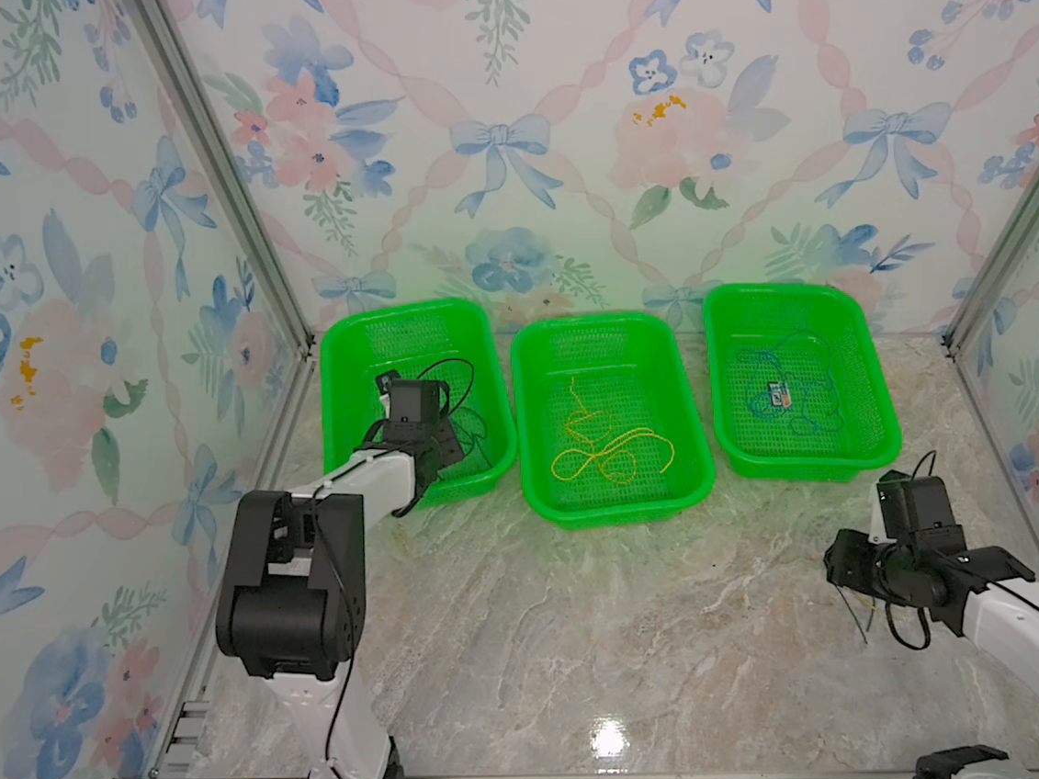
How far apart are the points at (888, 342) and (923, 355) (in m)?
0.063
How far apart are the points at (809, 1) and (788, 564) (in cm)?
72.9
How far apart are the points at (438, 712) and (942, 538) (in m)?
0.605
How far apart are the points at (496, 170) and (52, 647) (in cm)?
79.0
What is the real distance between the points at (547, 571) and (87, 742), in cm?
54.9
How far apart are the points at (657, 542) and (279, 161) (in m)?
0.779
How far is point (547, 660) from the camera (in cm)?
87.6
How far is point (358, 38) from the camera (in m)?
0.878
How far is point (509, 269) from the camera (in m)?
1.162
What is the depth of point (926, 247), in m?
1.125
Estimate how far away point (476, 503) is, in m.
1.014
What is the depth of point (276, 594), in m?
0.514
